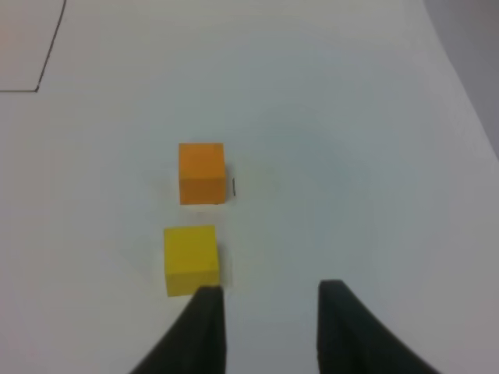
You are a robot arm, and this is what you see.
Which direction, right or left, in the camera's frame, would you tell someone to slide the gripper so it sits level with the yellow cube @ (191, 255) side to side? Answer: Left
If each object's y is its pixel distance from the top edge of the image, which is farther from zero, the orange block @ (201, 163) or the yellow cube @ (191, 255)? Answer: The yellow cube
Should a stitched panorama frame go on the left or right edge to reveal more space on the orange block @ (201, 163)'s side of the gripper? Answer: Left
